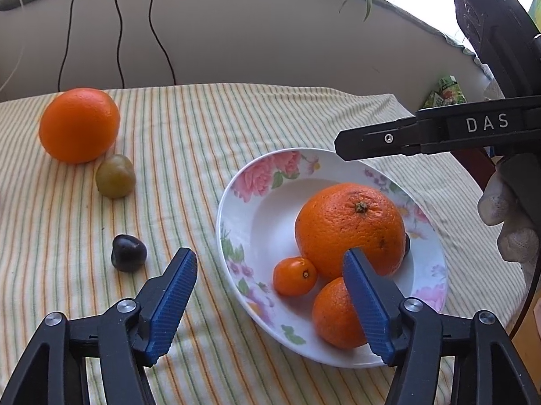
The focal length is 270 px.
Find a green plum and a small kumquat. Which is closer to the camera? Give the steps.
Green plum: at (115, 176), depth: about 17.1 cm
Small kumquat: at (294, 275), depth: about 14.2 cm
Compare the depths: 14.2 < 17.1
Answer: small kumquat
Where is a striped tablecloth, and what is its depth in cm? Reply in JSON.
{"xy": [231, 119], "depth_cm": 29.4}
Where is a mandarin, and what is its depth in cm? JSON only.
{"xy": [337, 318], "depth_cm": 11.3}
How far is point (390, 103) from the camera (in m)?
0.444
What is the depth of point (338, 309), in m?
0.115
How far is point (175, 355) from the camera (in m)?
0.119
